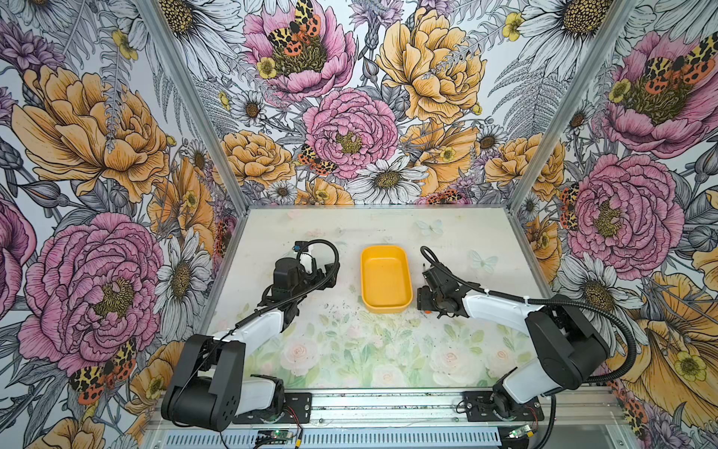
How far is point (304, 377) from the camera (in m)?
0.81
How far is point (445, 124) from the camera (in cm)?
99.4
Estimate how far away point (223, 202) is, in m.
1.12
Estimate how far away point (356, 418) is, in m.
0.74
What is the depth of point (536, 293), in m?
0.99
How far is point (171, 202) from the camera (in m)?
0.82
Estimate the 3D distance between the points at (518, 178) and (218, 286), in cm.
125.6
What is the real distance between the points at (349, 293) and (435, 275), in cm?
34.7
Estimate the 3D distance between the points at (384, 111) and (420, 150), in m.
0.20
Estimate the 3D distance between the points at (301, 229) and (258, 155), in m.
0.33
